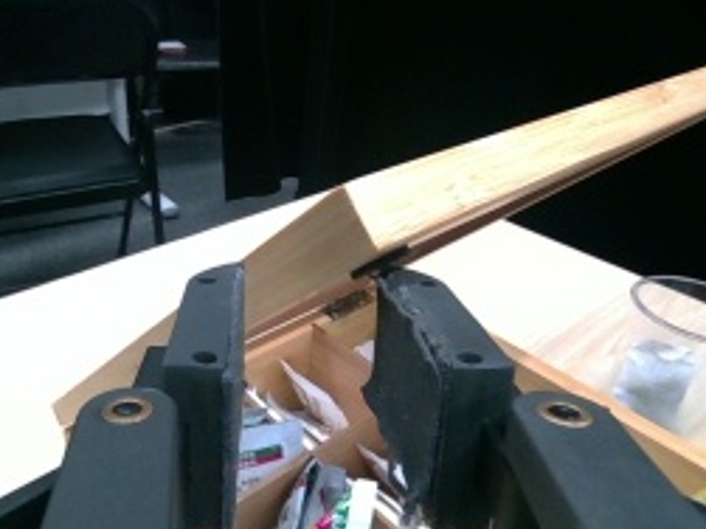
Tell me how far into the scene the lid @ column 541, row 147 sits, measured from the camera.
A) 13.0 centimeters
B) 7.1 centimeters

A)

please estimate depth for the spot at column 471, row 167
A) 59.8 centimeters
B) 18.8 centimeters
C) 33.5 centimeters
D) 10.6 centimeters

D)

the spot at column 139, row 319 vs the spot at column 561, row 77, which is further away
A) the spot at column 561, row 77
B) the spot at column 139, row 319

A)

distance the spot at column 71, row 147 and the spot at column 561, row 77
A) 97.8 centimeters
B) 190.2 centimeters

A)

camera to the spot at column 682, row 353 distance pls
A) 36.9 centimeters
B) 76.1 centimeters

A)

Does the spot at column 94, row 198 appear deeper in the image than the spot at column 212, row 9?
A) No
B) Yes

A)

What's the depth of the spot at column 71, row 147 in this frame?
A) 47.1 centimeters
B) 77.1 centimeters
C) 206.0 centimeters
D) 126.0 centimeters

D)

